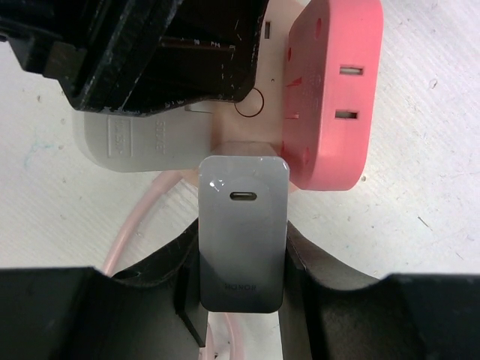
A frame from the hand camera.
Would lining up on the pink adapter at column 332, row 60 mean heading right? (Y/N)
Y
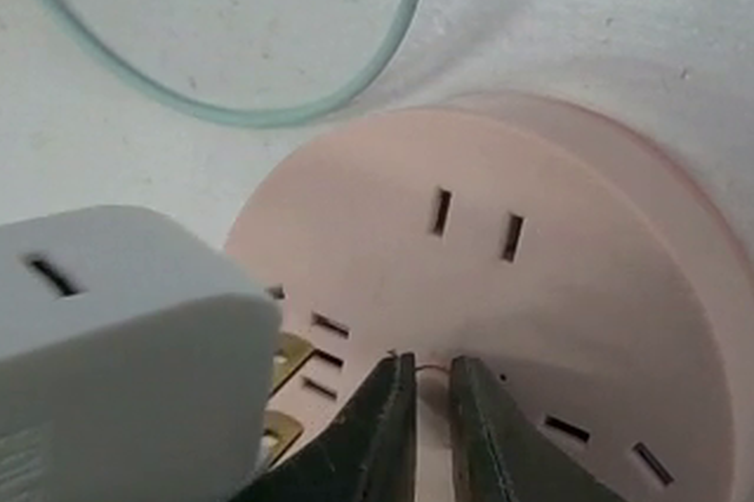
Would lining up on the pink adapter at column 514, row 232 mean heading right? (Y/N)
Y
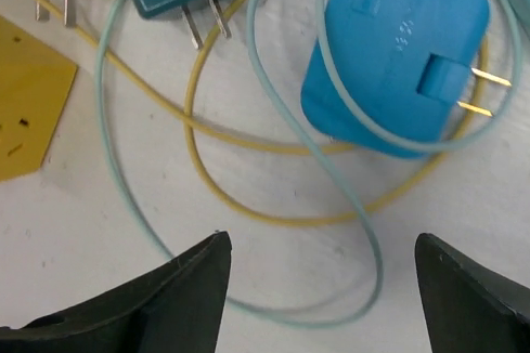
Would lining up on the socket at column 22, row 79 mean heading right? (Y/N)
N
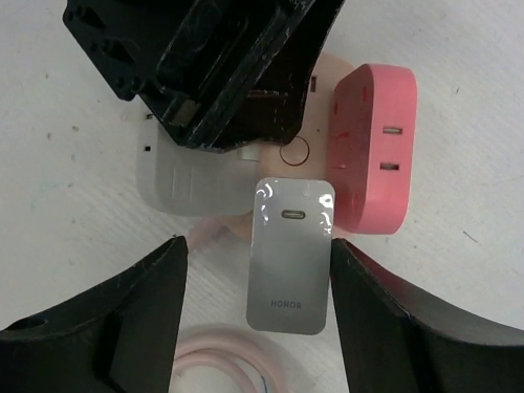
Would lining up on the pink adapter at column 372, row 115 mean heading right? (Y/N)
Y
